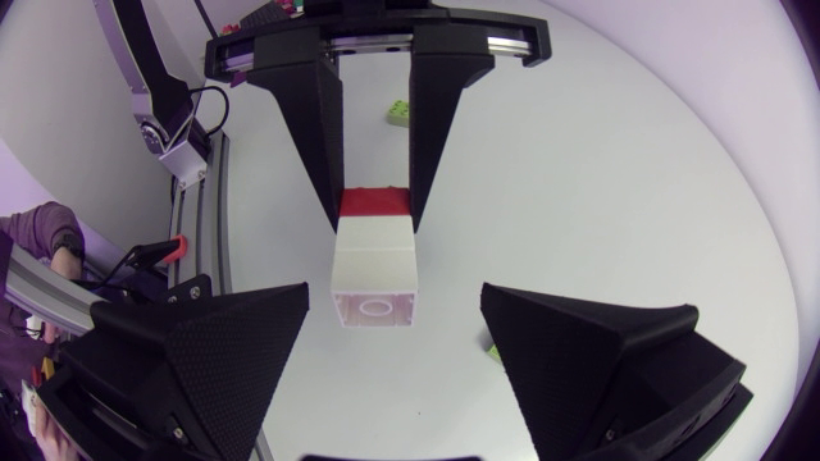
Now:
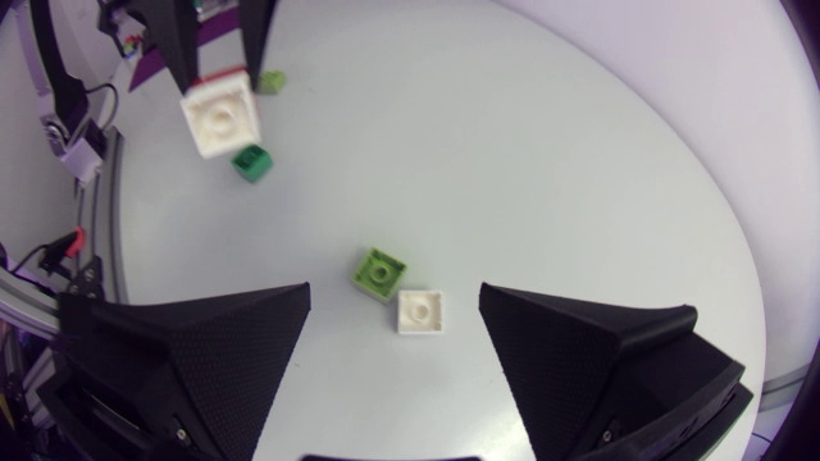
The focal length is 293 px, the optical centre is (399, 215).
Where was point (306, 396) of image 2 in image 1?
[421, 439]
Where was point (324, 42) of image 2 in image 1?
hidden
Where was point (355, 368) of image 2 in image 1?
[471, 421]
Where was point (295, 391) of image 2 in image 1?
[411, 434]
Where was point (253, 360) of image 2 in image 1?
on the gripper
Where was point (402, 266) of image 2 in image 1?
hidden
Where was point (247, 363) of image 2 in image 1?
on the gripper
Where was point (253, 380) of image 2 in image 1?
on the gripper
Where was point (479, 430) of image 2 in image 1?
out of view
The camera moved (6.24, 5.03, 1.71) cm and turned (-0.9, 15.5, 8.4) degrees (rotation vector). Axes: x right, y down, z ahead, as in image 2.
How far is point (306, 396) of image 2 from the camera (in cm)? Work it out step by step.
In image 1: (421, 439)
Lens distortion: too large to triangulate
Estimated depth ≈ 18.1 cm
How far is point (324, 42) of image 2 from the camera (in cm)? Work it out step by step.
In image 1: hidden, so can't triangulate
Estimated depth ≈ 41.8 cm
